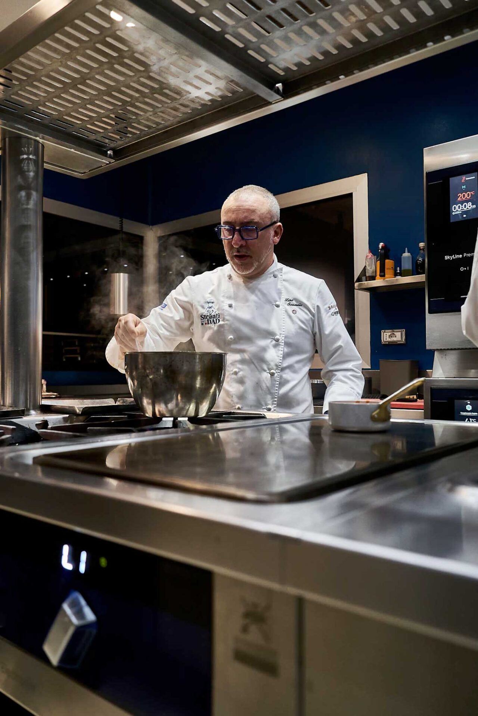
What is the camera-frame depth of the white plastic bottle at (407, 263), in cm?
331.1
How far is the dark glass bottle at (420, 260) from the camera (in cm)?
325.2
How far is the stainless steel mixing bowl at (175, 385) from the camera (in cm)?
103.2
